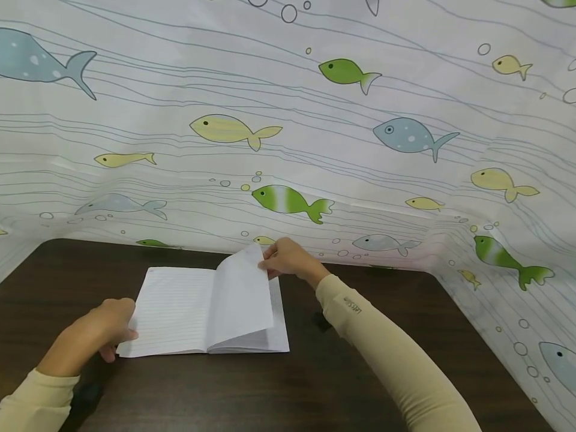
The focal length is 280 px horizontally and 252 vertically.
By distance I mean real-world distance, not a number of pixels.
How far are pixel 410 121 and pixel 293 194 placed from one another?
0.264m

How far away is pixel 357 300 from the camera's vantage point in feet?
1.320

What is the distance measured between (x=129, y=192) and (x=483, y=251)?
0.777 meters

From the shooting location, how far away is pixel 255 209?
0.601 metres

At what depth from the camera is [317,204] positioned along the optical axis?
594mm

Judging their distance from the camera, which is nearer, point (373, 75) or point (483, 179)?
point (373, 75)

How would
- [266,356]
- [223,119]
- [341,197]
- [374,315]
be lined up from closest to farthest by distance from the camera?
[374,315] → [223,119] → [266,356] → [341,197]

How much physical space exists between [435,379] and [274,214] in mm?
410

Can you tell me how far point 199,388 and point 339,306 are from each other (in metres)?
0.266

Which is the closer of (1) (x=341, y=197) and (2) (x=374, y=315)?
(2) (x=374, y=315)

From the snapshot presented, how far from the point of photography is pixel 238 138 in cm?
47.4

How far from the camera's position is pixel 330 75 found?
0.431m

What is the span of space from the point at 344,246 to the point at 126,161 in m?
0.497

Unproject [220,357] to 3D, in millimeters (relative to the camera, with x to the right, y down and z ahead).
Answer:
(-116, 271, 479)

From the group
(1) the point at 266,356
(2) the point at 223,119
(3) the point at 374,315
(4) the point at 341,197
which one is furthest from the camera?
(4) the point at 341,197

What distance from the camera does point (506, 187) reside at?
61.3cm

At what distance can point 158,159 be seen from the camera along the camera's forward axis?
0.476m

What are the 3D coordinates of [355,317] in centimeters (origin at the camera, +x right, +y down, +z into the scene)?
(9.2, 15.4, 38.0)

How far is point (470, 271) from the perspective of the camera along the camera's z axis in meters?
0.708

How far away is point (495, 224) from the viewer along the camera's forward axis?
64.1 cm

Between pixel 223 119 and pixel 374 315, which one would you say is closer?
pixel 374 315

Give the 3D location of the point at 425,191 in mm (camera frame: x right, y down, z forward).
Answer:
(286, -57, 577)

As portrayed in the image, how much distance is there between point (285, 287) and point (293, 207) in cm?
21.2
